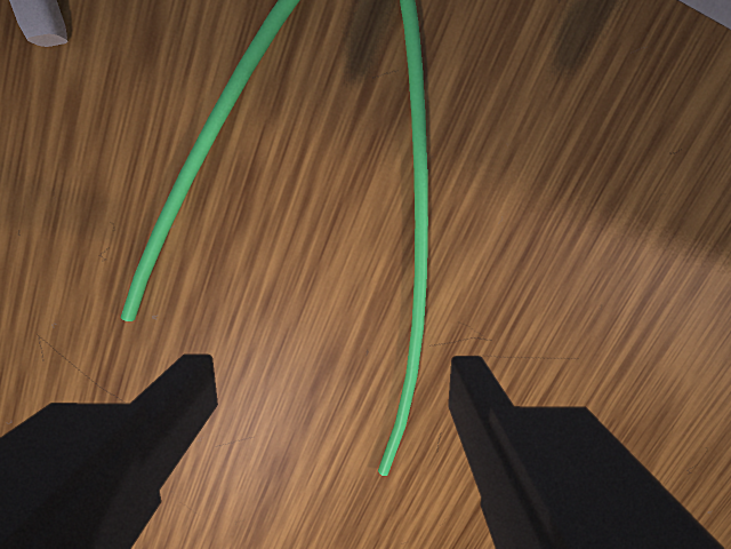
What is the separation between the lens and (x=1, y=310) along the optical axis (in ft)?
0.632

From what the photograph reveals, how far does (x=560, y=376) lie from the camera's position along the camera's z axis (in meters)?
0.213

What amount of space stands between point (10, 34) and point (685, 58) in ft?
1.049

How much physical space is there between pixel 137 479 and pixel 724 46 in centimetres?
28.5

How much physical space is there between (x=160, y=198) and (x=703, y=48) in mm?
279

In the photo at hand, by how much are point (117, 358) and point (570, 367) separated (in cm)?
26.5

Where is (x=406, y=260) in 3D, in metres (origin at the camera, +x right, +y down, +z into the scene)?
(0.022, -0.008, 0.193)

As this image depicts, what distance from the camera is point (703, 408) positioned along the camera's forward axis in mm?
222

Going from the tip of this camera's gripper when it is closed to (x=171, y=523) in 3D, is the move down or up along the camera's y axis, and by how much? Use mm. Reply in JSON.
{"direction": "down", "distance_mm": 132}

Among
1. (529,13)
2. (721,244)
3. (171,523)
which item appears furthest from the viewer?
(171,523)

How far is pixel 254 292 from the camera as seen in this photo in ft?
0.638

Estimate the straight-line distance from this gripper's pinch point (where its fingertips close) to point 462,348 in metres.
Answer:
0.124

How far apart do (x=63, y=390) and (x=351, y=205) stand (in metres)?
0.198

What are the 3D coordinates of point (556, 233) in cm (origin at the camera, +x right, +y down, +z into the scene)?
(10.4, -2.2, 19.2)

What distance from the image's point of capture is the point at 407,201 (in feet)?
0.608

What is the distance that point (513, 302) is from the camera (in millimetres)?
201

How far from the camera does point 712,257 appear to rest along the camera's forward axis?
198 mm

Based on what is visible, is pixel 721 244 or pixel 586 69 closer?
pixel 586 69

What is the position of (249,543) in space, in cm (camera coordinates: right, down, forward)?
(-7.8, 18.0, 23.6)

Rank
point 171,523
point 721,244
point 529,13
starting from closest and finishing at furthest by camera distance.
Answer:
1. point 529,13
2. point 721,244
3. point 171,523

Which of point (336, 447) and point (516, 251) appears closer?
point (516, 251)

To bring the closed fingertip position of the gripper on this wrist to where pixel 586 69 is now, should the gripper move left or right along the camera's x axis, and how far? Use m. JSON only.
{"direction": "right", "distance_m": 0.118}

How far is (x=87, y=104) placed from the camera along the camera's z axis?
16.9cm

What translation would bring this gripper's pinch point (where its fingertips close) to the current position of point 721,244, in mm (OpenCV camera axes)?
(207, -47, 94)

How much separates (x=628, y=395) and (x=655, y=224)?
0.105m

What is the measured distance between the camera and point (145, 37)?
163 millimetres
